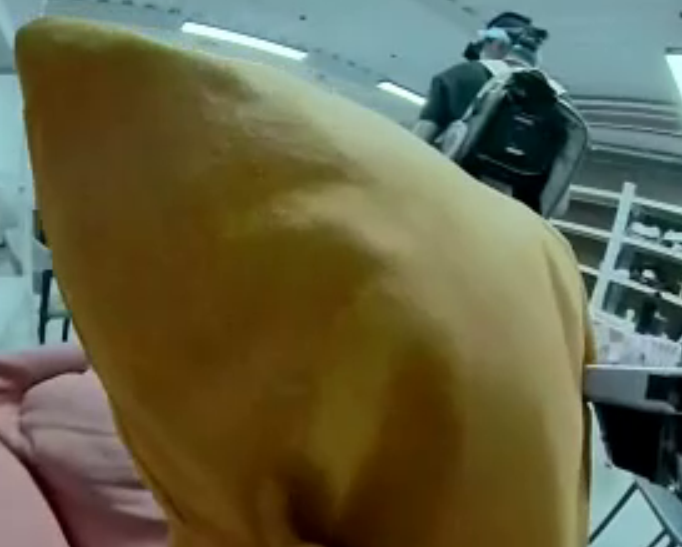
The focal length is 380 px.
Q: Which has more distance from the camera: the spot at pixel (x=628, y=358) or the spot at pixel (x=288, y=330)?
A: The spot at pixel (x=628, y=358)
Q: distance from camera to the spot at pixel (x=618, y=128)? Roughly is fine. Spell it out.
A: Three hundred seventy centimetres
Q: Camera-to-spot at pixel (x=603, y=478) range? Roughly is fine. Spell it out.
A: One hundred sixty-five centimetres
Q: Is it the spot at pixel (x=261, y=420) or the spot at pixel (x=610, y=148) that's farther from the camera?
A: The spot at pixel (x=610, y=148)
